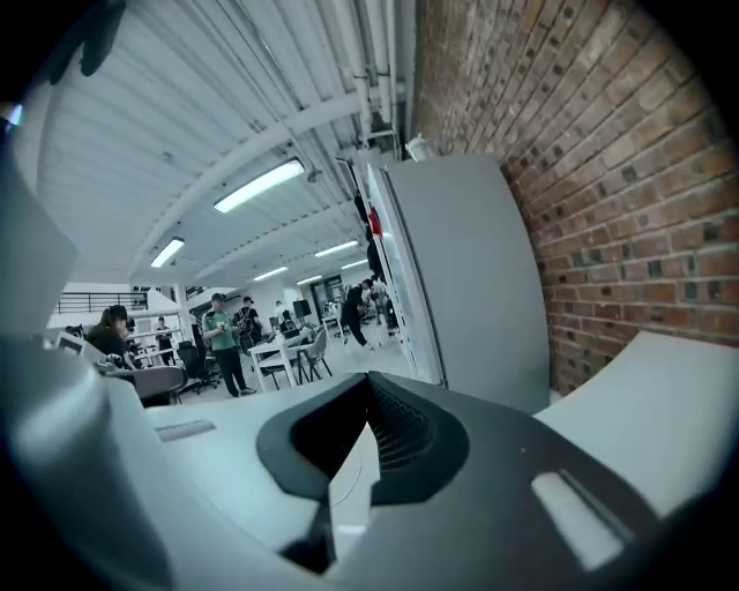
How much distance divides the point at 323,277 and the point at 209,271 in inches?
124.04

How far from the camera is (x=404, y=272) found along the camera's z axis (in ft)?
1.871

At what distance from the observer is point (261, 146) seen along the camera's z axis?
1284 mm

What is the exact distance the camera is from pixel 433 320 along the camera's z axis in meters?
0.561

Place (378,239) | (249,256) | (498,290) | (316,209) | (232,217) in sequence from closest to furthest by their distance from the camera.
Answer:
1. (498,290)
2. (378,239)
3. (232,217)
4. (316,209)
5. (249,256)

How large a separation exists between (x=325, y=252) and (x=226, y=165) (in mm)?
2666

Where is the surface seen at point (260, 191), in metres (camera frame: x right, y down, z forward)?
(-1.260, -1.125, 1.660)

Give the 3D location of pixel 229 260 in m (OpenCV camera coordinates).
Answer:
(-3.383, -0.670, 3.497)

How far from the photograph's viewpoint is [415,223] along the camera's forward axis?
0.576 m

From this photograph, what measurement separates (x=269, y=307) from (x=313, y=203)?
297.5 cm

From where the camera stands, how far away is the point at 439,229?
0.569 m

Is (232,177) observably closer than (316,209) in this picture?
Yes

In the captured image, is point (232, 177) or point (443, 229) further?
point (232, 177)

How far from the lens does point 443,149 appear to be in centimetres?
101.2

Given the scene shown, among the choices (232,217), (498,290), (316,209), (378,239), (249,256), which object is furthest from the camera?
(249,256)

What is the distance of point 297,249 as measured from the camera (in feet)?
12.533

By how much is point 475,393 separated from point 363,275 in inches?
152.12

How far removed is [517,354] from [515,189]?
709 mm

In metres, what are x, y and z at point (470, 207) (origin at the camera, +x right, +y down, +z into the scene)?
(0.381, -0.304, 0.562)

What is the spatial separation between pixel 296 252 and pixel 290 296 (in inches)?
45.01

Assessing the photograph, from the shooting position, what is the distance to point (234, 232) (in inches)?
111.90

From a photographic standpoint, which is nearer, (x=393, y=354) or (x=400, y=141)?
(x=400, y=141)

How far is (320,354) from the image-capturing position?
2209 millimetres
